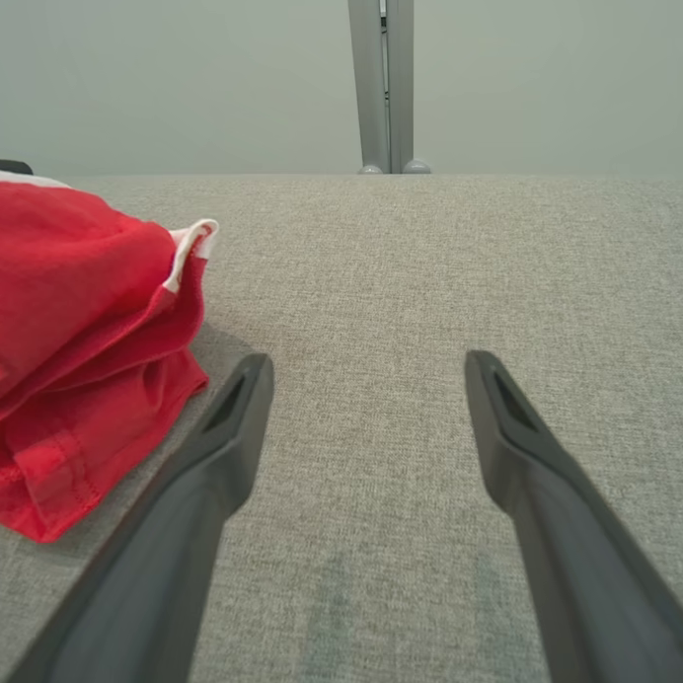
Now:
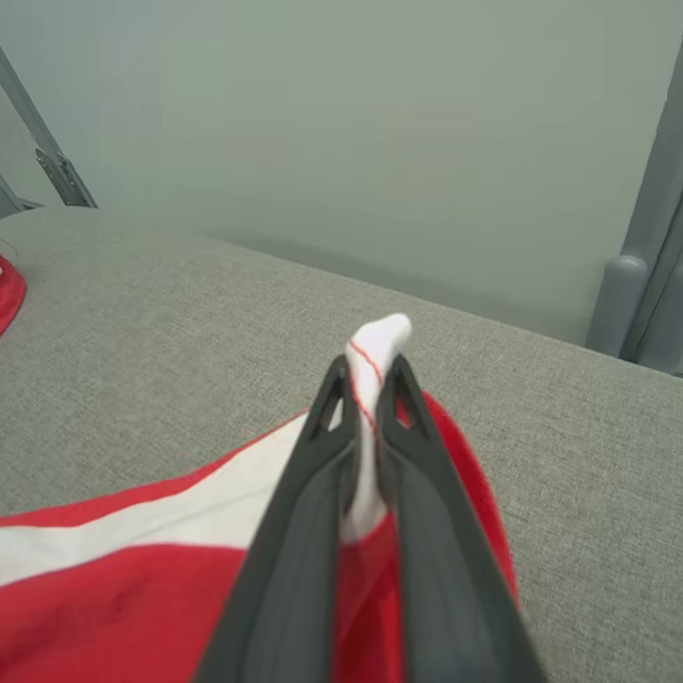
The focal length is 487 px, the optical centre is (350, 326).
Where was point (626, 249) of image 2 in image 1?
[365, 162]
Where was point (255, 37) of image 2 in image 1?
[37, 35]
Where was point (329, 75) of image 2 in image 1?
[108, 60]
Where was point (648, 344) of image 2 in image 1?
hidden
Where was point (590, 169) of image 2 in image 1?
[318, 103]
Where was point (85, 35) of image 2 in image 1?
out of view
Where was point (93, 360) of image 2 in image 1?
out of view
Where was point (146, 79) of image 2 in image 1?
out of view
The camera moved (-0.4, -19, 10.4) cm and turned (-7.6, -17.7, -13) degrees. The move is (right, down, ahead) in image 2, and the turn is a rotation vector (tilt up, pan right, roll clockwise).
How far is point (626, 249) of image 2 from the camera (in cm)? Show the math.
Match in image 1: (365, 162)
Lens distortion: small
With the camera's turn undone = (365, 162) rotated by (7.6, 17.7, 13) degrees = (578, 98)
Disparity in y = 98 - 249 = -151 px
Pixels from centre = 98 - 326 = -228 px
Depth = (focal length × move down - pixels from centre × move ahead) / disparity = (487 × (-19) - (-228) × 10.4) / (-151) = (-9253 - (-2371.2)) / (-151) = -6881.8 / (-151) = 45.6 cm
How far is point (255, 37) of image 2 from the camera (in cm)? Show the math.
Match in image 1: (37, 35)
Lens distortion: too large to triangulate
Estimated depth ≈ 46.9 cm
